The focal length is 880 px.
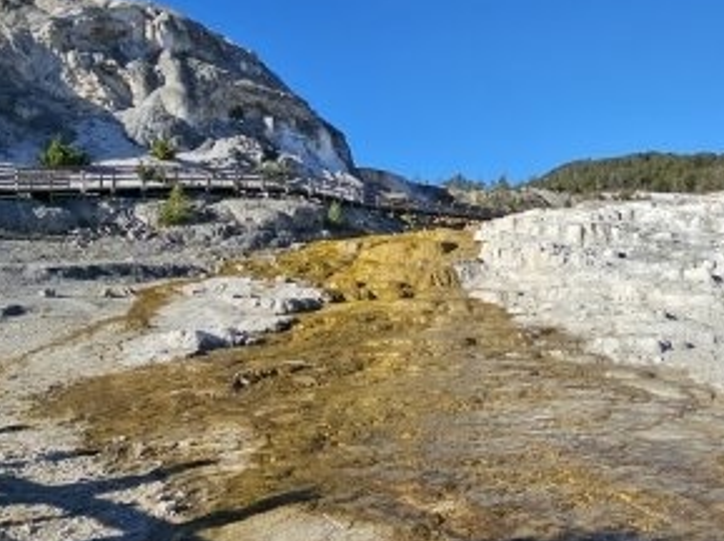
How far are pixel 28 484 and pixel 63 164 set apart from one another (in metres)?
43.0

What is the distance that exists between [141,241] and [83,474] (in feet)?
79.1

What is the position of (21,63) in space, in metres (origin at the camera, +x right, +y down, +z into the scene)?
(-24.73, -15.16, 67.40)

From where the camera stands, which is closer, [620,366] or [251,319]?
[620,366]

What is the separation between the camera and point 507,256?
22.7 m

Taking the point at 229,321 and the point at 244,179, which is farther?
the point at 244,179

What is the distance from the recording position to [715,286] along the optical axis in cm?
1726

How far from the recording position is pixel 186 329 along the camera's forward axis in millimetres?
17461

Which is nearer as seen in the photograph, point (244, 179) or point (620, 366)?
point (620, 366)

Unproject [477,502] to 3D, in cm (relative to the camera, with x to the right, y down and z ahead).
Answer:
(117, 233, 882)

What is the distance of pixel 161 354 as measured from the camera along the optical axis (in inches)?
637

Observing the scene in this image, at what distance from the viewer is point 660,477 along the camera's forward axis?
30.7 feet

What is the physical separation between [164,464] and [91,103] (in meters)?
62.2

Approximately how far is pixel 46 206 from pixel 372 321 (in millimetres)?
22778

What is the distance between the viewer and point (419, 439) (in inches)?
439

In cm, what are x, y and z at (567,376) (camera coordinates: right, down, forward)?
(337, 174, 1417)

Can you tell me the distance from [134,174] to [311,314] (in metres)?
26.0

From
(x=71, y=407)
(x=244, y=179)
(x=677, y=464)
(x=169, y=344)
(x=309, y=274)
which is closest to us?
(x=677, y=464)

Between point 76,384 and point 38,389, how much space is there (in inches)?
22.0

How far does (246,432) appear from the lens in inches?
453

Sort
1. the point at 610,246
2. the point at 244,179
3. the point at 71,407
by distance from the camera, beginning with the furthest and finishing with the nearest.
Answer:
the point at 244,179, the point at 610,246, the point at 71,407

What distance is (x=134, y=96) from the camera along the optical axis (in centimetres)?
7051

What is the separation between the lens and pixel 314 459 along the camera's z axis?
33.8 feet
